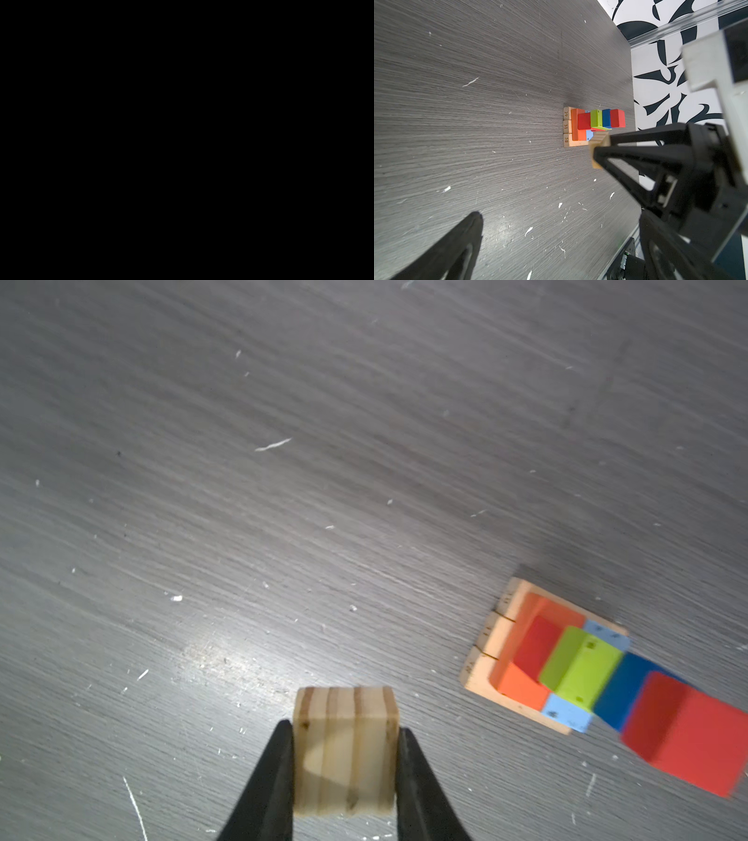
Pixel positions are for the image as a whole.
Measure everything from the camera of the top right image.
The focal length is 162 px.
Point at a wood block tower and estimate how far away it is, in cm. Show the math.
Position in the image: (594, 121)
Endpoints: (563, 126), (625, 125)
Span in the image = sqrt((625 - 563)^2 + (126 - 125)^2) = 62 px
Actual span: about 11.3 cm
Depth = focal length * actual span / span in the image = 162 * 11.3 / 62 = 29.5 cm
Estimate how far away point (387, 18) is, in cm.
14.6
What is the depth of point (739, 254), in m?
0.54
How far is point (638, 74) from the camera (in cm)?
76.0
